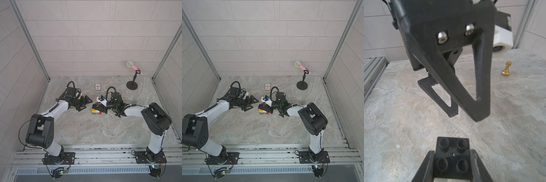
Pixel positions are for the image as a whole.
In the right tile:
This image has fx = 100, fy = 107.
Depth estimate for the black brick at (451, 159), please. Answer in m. 0.081 meters
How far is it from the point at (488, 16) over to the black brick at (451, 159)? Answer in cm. 9.8 centimeters
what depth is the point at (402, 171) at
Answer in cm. 18.1 centimeters
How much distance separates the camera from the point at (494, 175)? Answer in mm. 179 millimeters
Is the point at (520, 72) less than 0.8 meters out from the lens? yes
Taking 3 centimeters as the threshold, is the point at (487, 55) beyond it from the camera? yes
